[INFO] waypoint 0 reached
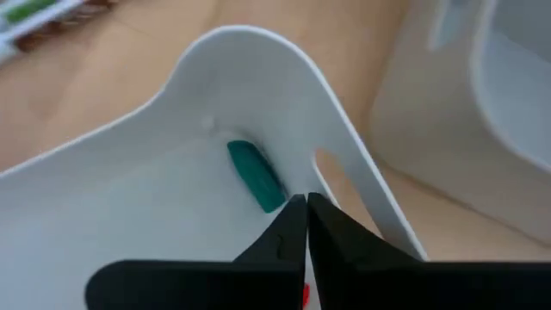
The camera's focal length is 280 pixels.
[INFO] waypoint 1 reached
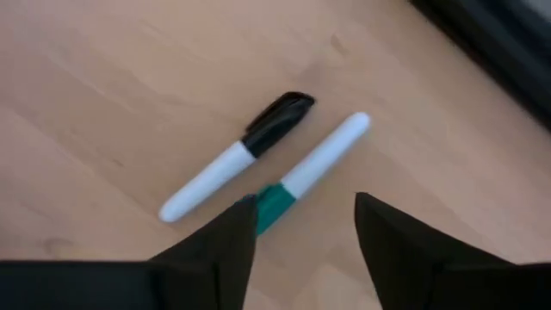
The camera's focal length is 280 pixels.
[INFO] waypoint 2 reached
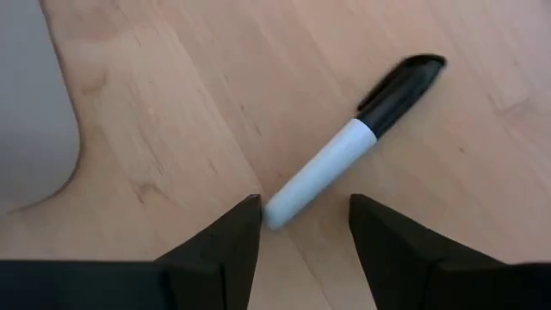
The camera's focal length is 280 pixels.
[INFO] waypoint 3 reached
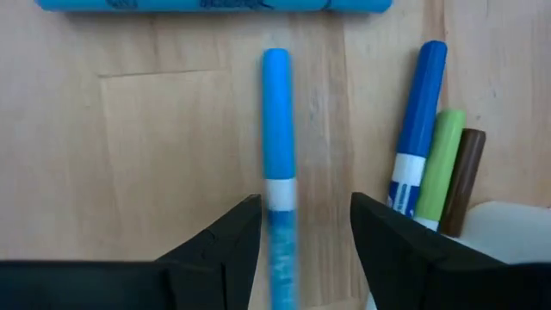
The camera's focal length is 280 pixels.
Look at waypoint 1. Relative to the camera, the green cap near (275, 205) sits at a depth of 13.5 cm.
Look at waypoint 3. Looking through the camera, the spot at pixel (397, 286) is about 7.2 cm away.
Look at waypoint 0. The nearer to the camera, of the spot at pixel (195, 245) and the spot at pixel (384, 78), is the spot at pixel (195, 245).
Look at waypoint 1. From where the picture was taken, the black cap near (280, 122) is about 13.2 cm away.
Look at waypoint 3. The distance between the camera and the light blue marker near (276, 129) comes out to 9.6 cm.
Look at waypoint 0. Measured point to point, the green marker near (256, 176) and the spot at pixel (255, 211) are 2.1 cm apart.
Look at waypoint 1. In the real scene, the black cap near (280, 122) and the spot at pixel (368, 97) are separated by 4.6 cm, point to point.
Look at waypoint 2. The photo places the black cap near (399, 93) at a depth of 9.5 cm.
